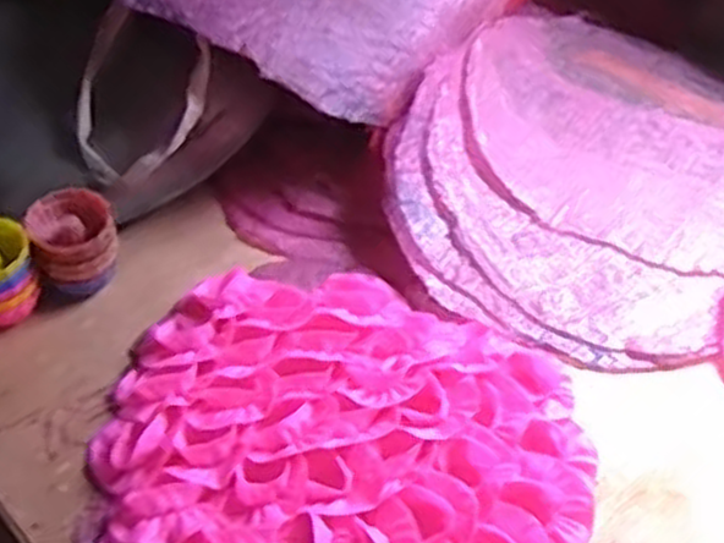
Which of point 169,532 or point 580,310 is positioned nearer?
point 169,532

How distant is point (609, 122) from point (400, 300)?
0.970ft

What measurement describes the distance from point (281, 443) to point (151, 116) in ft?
1.264

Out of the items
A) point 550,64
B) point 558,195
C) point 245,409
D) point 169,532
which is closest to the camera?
point 169,532

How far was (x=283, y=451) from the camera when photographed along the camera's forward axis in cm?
61.7

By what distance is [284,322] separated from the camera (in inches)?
27.53

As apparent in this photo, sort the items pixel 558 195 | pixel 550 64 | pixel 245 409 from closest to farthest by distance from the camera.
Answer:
pixel 245 409 < pixel 558 195 < pixel 550 64

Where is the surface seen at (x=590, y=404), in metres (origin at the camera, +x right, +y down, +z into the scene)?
(0.162, 0.095, 0.678)

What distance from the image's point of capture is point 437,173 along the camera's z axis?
0.792 meters

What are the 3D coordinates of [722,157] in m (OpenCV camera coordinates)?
(0.312, -0.097, 0.856)

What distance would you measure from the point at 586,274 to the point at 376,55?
0.246 metres

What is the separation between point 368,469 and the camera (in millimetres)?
610

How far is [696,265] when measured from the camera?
770mm

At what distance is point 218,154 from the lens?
31.69 inches

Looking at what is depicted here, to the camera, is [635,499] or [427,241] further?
[427,241]

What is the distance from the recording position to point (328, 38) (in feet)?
2.542

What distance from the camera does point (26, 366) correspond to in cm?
69.1

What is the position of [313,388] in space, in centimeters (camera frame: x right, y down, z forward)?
(-3.4, 8.1, 65.4)

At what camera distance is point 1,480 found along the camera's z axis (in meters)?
0.617

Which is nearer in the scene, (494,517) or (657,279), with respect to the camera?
(494,517)

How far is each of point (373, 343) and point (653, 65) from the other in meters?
0.457

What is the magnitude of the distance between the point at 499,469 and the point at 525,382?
0.079 m

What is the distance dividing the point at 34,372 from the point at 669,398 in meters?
0.464
